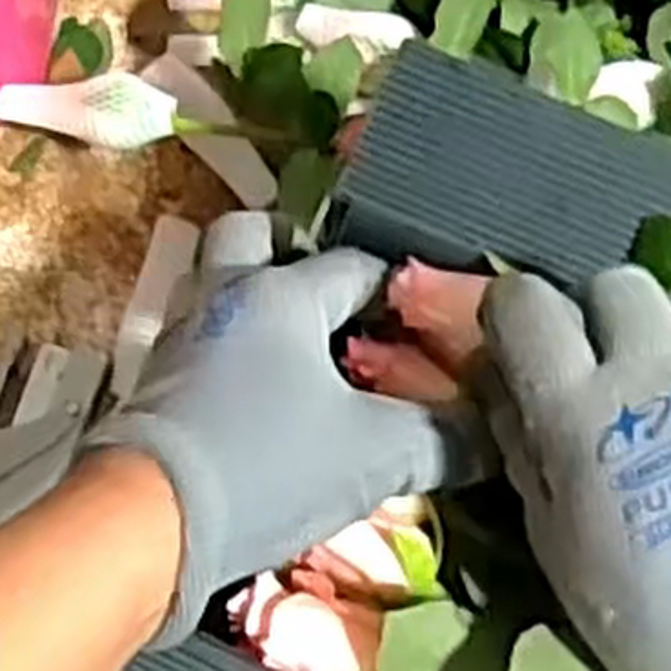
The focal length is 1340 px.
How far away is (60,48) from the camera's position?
0.631m

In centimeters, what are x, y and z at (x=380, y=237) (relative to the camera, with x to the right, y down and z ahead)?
(1.5, -3.2, 44.7)

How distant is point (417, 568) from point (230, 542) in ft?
0.264

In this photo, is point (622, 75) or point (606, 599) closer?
point (606, 599)

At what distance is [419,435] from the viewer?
410 millimetres

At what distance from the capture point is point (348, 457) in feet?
1.270

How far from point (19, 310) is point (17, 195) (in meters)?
0.056

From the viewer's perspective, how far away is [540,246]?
0.441 metres

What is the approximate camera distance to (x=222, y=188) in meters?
0.629

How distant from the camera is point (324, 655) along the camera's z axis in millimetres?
411

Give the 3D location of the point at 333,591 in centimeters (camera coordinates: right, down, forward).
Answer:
(-0.2, 7.5, 41.7)

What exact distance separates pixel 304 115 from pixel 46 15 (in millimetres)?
169

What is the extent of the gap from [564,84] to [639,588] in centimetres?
25.2

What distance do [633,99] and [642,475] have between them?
26.3 cm

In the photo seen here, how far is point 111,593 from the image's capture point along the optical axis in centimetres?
35.9

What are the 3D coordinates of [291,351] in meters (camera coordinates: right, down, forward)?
(-0.013, 0.005, 0.395)

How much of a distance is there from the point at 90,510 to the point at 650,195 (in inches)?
7.90

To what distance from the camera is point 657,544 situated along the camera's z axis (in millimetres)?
354

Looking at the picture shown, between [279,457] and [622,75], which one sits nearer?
[279,457]

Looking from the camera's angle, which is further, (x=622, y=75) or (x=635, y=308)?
(x=622, y=75)

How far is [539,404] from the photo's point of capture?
36.6 cm
